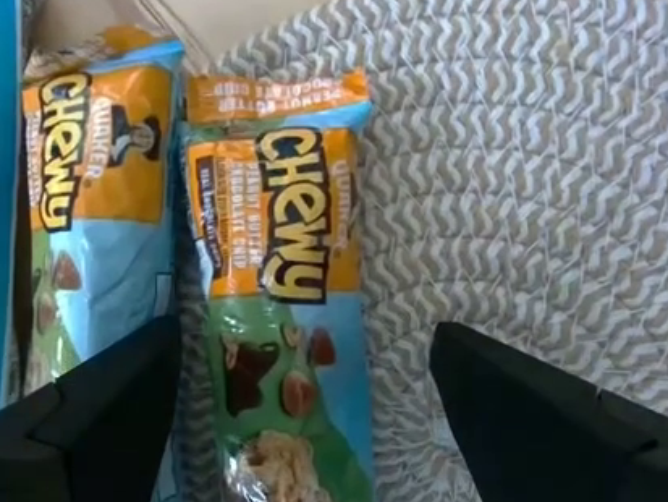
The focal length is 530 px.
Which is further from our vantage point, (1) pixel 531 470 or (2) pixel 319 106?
(2) pixel 319 106

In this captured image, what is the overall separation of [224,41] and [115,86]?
35mm

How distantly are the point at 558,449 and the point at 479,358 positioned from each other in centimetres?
2.1

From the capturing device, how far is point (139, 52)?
0.098 m

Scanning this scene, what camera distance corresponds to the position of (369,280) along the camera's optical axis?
0.115 m

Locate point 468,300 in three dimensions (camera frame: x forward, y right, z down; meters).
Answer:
(0.114, 0.028, 0.010)

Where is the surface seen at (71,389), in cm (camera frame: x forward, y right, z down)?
(6.7, -3.6, 1.9)

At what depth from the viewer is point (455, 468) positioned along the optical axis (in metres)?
0.113

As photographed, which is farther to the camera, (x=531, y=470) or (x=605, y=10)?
(x=605, y=10)

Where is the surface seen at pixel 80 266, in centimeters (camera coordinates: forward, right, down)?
(9.0, -4.6, 0.3)

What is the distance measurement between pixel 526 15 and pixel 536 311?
6.3cm

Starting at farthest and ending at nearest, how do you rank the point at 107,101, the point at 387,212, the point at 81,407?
the point at 387,212 > the point at 107,101 > the point at 81,407

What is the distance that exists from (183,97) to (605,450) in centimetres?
9.0

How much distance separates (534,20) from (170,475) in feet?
0.395

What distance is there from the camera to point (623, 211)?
0.115 metres

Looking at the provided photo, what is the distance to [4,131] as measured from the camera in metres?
0.098

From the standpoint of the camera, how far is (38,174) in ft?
0.308

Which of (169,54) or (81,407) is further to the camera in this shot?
(169,54)

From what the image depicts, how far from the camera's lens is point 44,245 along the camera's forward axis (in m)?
0.092

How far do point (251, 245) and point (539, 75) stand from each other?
72mm

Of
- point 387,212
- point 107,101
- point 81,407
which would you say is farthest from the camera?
point 387,212

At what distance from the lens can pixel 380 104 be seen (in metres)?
0.117

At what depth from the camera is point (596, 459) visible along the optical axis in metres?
0.068
